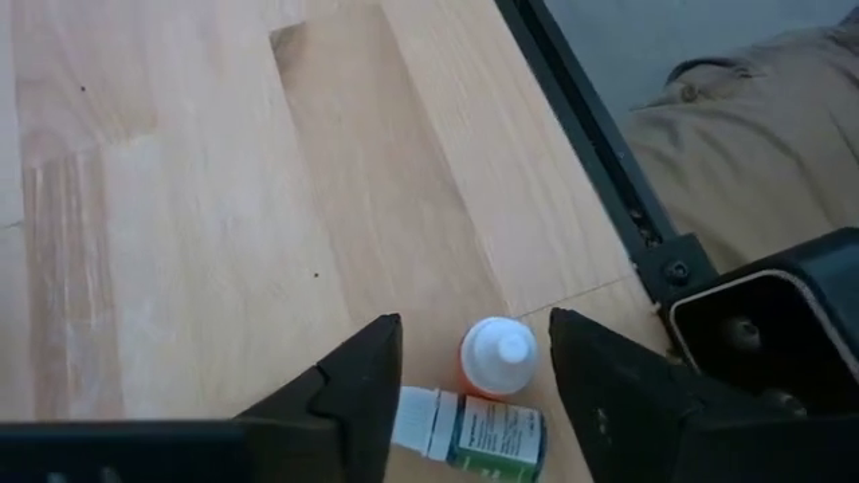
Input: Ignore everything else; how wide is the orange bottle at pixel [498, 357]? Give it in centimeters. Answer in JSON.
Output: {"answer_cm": 1.7}
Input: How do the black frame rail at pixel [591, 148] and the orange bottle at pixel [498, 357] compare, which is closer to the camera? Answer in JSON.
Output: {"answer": "orange bottle"}
